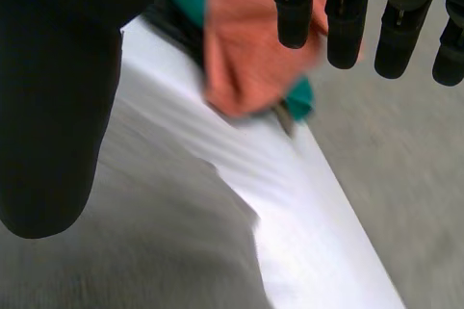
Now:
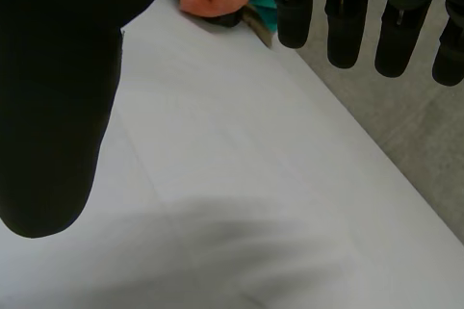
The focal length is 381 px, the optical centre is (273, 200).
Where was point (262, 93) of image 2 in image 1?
[276, 208]
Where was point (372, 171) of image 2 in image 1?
[374, 307]
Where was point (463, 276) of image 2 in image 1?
out of view
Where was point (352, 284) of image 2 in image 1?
out of view
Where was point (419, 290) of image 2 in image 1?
out of view
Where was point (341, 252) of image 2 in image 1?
out of view
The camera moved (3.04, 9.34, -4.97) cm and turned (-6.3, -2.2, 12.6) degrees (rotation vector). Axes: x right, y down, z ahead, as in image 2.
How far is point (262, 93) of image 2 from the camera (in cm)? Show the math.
In image 1: (276, 208)
Lens distortion: small
Without the rotation = (276, 208) rotated by (6.3, 2.2, -12.6) degrees = (288, 164)
Parallax in y = 164 - 93 = 71 px
Pixels from centre = 164 - 200 = -36 px
Depth = (focal length · move down - pixels from centre · move ahead) / parallax = (381 · 9.34 - (-36) · (-4.97)) / 71 = (3558.54 - 178.92) / 71 = 3379.62 / 71 = 47.6 cm
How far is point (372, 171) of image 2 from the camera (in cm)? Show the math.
In image 1: (374, 307)
Lens distortion: small
Without the rotation = (374, 307) rotated by (6.3, 2.2, -12.6) degrees = (404, 239)
Parallax in y = 239 - 171 = 68 px
Pixels from centre = 239 - 200 = 39 px
Depth = (focal length · move down - pixels from centre · move ahead) / parallax = (381 · 9.34 - 39 · (-4.97)) / 68 = (3558.54 - (-193.83)) / 68 = 3752.37 / 68 = 55.2 cm
